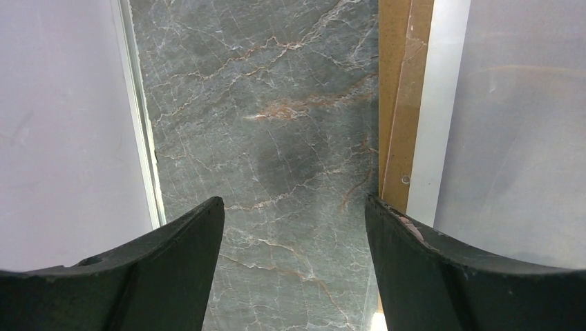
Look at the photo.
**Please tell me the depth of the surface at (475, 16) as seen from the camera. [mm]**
Roughly 111 millimetres from the viewpoint.

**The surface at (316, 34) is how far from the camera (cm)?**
About 14.0 centimetres from the camera.

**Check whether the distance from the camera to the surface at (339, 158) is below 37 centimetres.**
yep

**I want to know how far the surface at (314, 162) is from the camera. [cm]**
15.9 centimetres.

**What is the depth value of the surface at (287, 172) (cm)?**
It's about 16.8 centimetres away.

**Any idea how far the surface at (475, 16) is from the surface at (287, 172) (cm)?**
Straight line: 11.0 centimetres.

